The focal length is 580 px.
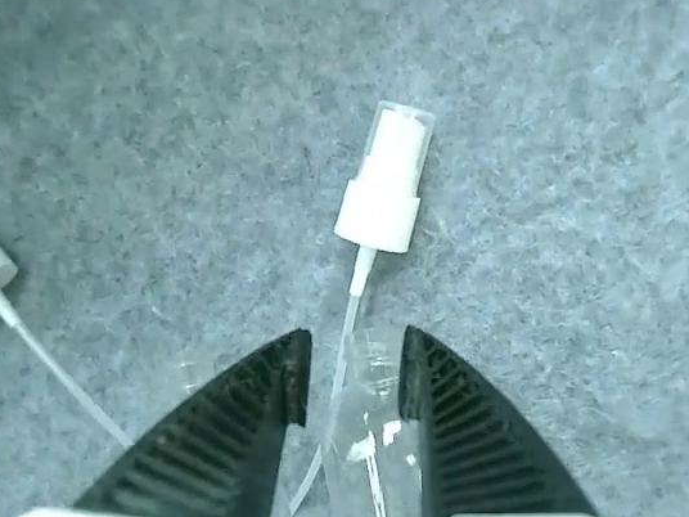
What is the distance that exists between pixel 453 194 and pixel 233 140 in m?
0.073

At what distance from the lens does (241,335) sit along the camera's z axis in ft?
0.652

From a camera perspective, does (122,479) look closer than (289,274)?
Yes

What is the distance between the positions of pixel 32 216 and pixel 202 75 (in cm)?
8.0

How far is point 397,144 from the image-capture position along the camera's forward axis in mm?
163

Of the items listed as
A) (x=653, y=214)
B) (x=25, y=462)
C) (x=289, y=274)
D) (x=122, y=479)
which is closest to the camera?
(x=122, y=479)

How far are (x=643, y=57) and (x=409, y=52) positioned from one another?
0.066m

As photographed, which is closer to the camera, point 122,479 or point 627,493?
point 122,479

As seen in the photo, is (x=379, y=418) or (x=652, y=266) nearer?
(x=652, y=266)

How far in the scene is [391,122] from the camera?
16.3 centimetres

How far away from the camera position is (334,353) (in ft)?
0.635

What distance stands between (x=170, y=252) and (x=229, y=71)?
0.209ft

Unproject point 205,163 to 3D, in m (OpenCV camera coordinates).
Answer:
(-0.046, -0.031, 0.191)

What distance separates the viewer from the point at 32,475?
22.5cm

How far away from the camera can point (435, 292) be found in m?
0.183

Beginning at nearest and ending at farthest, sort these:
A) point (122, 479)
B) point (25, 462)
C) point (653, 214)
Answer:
point (122, 479), point (653, 214), point (25, 462)

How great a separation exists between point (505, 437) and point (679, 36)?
0.130 meters

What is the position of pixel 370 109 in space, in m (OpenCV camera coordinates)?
(0.008, -0.046, 0.178)

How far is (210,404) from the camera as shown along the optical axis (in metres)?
0.103

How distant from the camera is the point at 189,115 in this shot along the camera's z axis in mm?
190

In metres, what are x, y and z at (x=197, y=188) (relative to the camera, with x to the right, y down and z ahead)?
(-0.049, -0.023, 0.193)

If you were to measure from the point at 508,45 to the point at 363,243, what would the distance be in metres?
0.072

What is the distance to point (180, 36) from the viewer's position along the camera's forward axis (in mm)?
186
